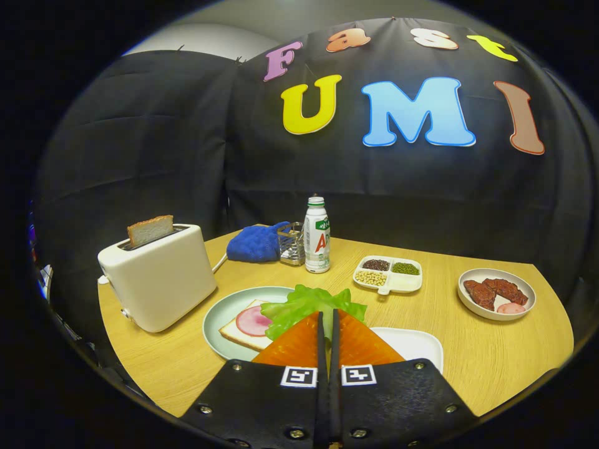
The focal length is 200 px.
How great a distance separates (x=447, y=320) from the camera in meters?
0.247

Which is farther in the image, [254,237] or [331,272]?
[254,237]

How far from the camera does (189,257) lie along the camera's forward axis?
34.1cm

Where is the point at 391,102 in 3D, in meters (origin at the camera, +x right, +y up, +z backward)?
(0.265, 0.446, -0.482)

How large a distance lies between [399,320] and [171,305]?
1.314 feet

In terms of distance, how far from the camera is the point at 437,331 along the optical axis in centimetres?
22.8

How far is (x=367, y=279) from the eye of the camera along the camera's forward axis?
411 mm

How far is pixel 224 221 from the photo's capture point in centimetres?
118.4

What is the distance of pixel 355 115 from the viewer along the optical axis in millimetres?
576

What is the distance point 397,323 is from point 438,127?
0.580 meters

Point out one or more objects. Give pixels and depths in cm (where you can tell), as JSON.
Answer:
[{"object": "greens", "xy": [312, 304]}, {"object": "plate", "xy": [218, 318], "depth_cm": 29.0}, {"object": "white tray", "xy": [418, 343], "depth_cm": 20.6}, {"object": "toaster", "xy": [159, 280], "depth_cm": 26.9}, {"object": "slice", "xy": [150, 229]}, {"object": "counter", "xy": [486, 362]}]

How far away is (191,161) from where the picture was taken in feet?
3.028

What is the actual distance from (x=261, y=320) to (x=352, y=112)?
0.709 meters

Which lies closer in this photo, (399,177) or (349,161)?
(399,177)

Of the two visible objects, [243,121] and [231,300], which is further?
[243,121]

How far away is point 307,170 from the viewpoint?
0.744 m

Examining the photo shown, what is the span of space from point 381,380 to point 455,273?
0.505 meters

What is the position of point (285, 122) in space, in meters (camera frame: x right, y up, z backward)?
(-0.076, 0.497, -0.772)
